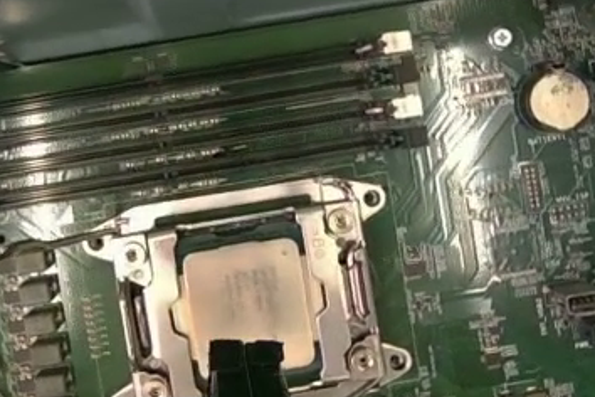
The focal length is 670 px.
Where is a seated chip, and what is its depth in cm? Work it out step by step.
Position in the image: (274, 269)
Endpoints: (123, 320), (370, 283)
Size in the image = √((370 − 123)² + (320 − 283)²) = 250 px
Real size ≈ 8.2 cm
Distance = focal length × real size ÷ size in the image = 670 × 8.2 ÷ 250 = 22.0 cm
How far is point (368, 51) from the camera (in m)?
0.22
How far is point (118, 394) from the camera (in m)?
0.22
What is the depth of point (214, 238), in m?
0.22
